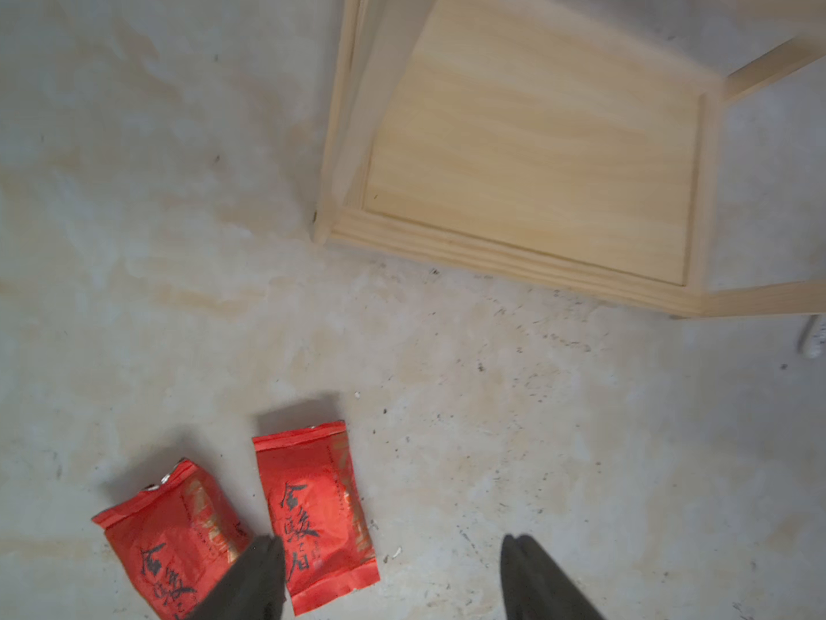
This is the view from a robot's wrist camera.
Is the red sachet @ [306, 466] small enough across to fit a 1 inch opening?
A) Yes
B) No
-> B
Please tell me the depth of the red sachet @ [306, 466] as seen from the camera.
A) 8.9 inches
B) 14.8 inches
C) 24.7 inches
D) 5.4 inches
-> A
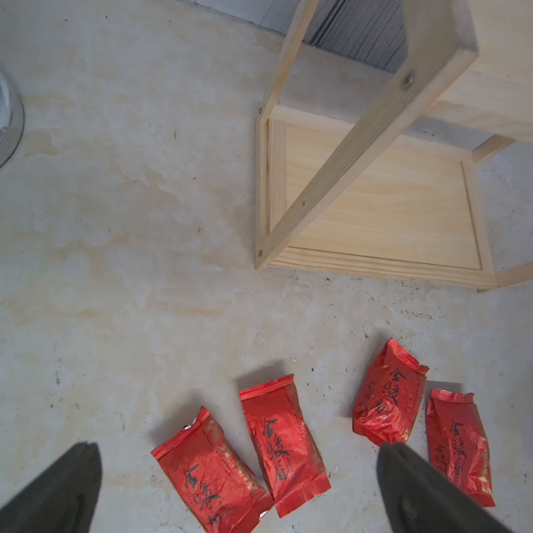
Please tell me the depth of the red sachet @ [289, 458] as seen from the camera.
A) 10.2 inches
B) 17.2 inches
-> A
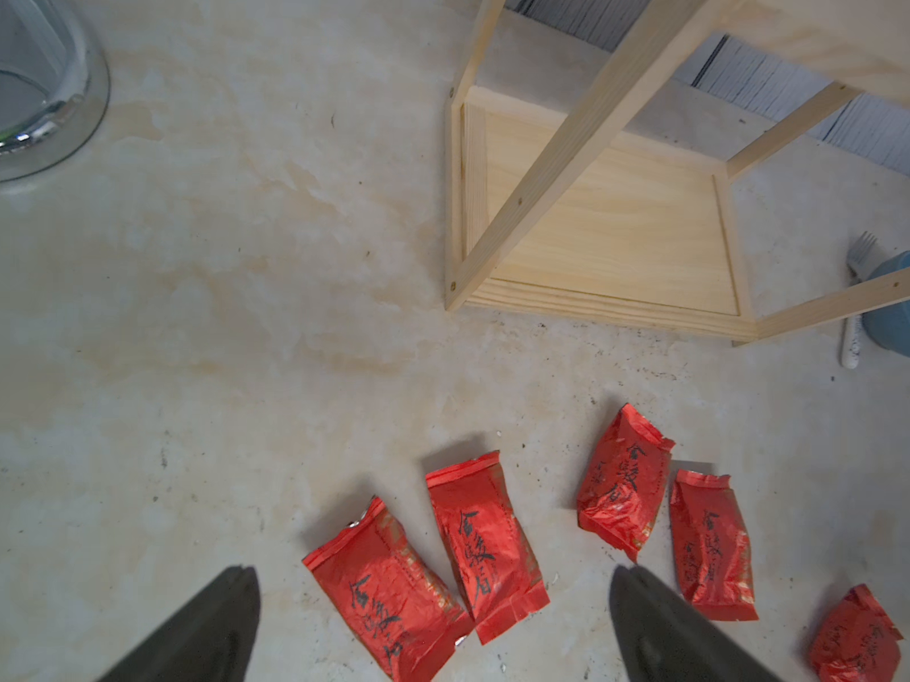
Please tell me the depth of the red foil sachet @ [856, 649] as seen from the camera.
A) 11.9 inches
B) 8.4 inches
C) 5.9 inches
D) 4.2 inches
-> A
